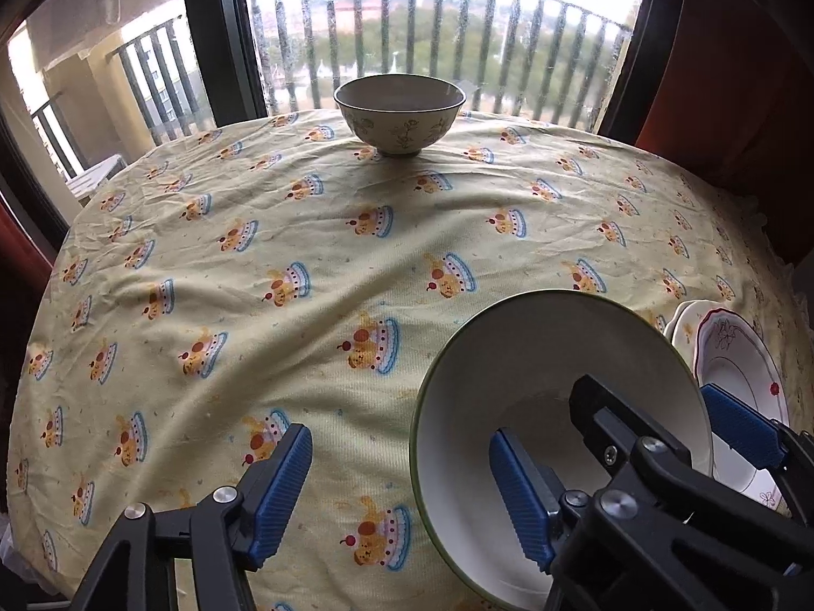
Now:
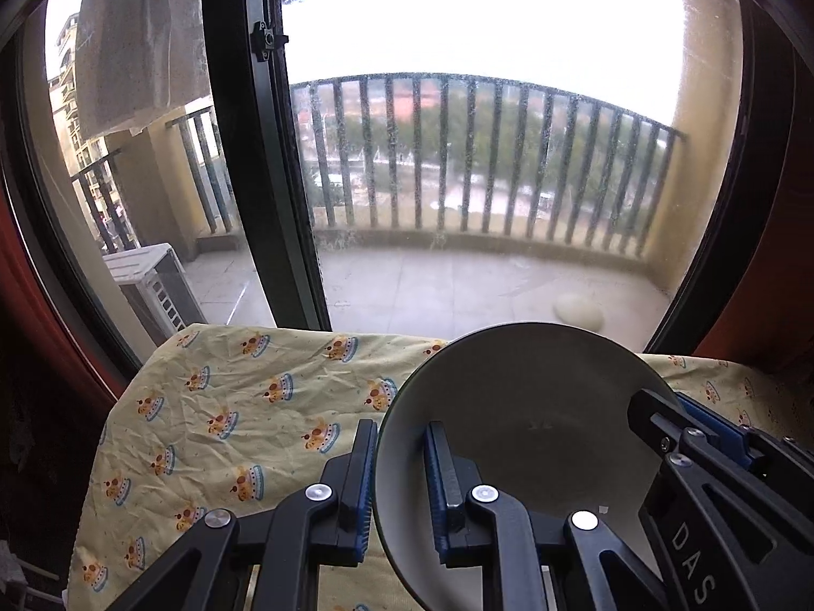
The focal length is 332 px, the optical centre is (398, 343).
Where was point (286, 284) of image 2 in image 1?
[236, 111]
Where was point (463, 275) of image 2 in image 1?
hidden
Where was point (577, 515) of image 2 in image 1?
moved
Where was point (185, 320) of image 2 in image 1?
hidden
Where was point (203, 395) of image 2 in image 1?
[162, 176]
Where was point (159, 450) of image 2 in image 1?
[118, 224]
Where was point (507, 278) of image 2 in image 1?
hidden
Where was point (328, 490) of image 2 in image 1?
on the gripper
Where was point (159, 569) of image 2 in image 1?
on the gripper
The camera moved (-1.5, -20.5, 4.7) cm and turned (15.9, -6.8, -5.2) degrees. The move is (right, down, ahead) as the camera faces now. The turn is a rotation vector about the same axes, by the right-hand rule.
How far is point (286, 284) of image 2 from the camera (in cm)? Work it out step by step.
Match in image 1: (236, 111)
Lens distortion: too large to triangulate
Depth by eye ≈ 52.7 cm
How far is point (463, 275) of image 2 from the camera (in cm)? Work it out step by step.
Match in image 1: hidden, so can't triangulate
Depth by eye ≈ 56.0 cm
